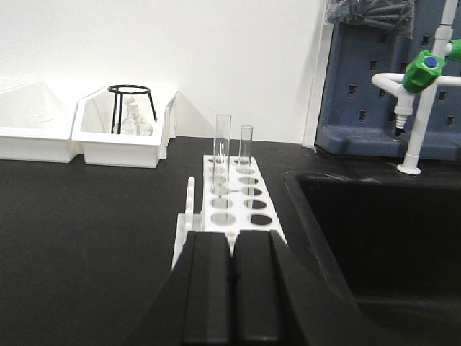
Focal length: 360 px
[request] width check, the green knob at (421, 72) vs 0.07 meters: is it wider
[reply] No.
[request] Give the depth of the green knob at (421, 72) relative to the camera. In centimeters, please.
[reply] 48.2 centimeters.
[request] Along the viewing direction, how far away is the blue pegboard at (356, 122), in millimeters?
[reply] 832 millimeters.
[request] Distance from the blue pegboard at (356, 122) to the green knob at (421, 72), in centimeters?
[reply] 35.3 centimeters.
